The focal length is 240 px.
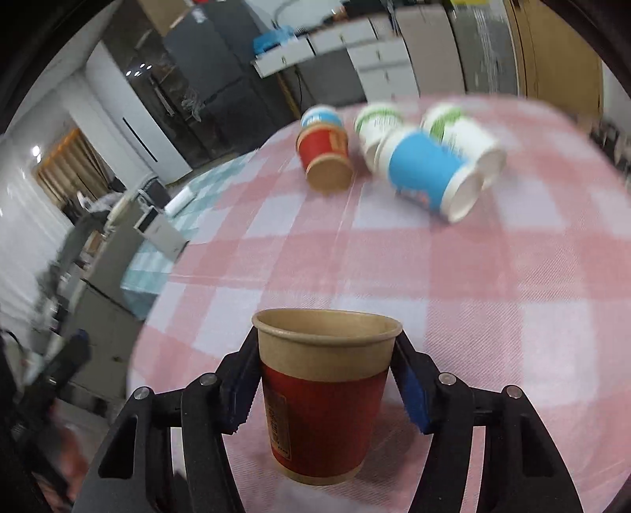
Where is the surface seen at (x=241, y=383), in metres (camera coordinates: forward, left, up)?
(0.079, 0.031, -0.041)

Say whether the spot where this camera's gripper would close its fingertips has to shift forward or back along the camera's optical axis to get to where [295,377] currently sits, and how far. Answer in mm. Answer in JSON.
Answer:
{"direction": "back", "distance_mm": 47}

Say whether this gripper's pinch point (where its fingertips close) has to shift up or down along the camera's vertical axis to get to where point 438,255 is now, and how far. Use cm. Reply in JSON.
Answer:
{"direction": "up", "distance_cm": 5.1}

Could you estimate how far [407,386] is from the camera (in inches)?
3.32

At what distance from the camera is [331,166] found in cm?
25.0

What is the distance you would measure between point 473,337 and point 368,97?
163.1cm

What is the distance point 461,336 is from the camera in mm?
142

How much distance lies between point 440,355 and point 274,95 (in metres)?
2.005

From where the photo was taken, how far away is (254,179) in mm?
406

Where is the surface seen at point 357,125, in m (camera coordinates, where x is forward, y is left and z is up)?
(0.271, -0.041, 0.192)

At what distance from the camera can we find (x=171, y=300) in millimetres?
295

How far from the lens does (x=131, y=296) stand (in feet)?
2.225

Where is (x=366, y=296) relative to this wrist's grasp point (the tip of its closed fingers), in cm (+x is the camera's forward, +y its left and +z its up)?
(5.9, -3.1, 1.8)

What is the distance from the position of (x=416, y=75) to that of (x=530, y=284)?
1513 mm

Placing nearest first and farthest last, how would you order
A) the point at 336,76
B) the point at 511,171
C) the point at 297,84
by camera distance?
the point at 511,171
the point at 336,76
the point at 297,84

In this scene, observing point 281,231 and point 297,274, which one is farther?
point 281,231

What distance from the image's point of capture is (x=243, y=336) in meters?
0.211

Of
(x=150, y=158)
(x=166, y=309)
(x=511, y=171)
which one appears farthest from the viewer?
(x=150, y=158)

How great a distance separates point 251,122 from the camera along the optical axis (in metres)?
1.575

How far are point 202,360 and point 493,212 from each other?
320 mm

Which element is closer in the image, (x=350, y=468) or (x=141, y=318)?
(x=350, y=468)

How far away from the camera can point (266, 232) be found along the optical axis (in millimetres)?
288

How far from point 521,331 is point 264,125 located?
1981 mm

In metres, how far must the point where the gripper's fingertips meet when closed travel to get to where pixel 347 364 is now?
0.050

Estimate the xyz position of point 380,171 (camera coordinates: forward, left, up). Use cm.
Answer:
(21.2, -5.2, 9.6)

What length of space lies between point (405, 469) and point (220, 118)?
221.4cm

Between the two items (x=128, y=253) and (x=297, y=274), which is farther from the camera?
(x=128, y=253)
